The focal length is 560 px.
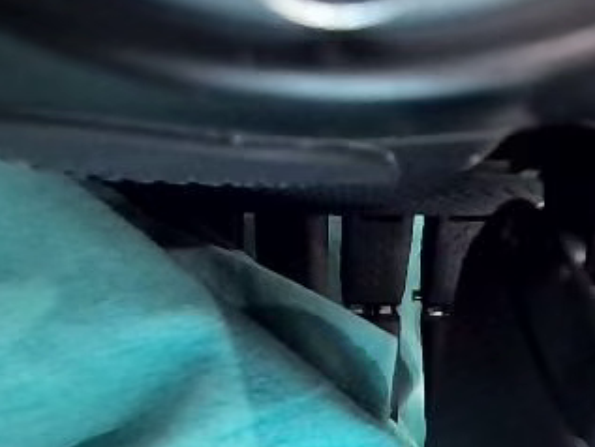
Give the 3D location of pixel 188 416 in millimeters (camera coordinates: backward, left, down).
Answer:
(-75, 15, 27)

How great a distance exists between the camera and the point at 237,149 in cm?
5.8

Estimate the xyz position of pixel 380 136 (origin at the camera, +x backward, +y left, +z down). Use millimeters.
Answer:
(-55, -8, -8)

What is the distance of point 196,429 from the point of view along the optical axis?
0.08 m

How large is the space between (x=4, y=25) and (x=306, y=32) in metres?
0.02

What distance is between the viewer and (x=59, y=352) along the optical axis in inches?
3.06

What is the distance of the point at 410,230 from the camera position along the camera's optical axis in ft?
0.37

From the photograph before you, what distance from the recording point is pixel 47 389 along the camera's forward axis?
7.8 cm

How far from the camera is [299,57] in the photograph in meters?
0.05

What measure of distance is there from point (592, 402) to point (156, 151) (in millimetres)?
47

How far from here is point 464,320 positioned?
0.07m

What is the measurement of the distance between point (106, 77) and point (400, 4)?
0.081 feet

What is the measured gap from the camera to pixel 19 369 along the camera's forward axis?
0.254ft

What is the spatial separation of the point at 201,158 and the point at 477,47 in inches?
1.12

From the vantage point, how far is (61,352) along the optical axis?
0.08 meters

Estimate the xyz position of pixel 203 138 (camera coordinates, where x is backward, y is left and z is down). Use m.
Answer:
(-0.056, 0.009, -0.008)

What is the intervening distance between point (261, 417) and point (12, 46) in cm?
5.2
